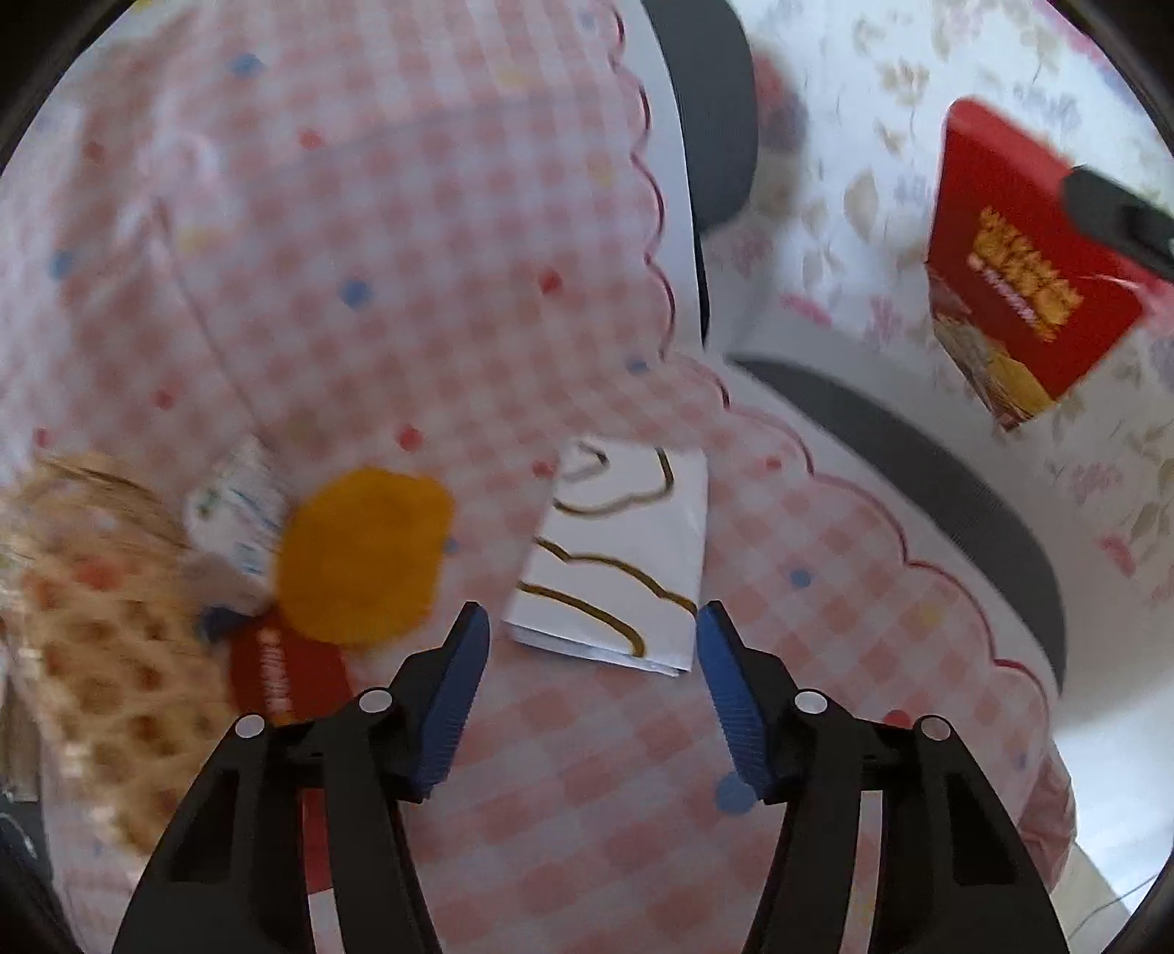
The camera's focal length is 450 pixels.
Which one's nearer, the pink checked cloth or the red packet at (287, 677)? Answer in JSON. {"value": "red packet"}
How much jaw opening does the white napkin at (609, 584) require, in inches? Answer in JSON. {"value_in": 2.8}
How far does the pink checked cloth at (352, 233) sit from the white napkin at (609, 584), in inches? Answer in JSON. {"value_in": 8.3}
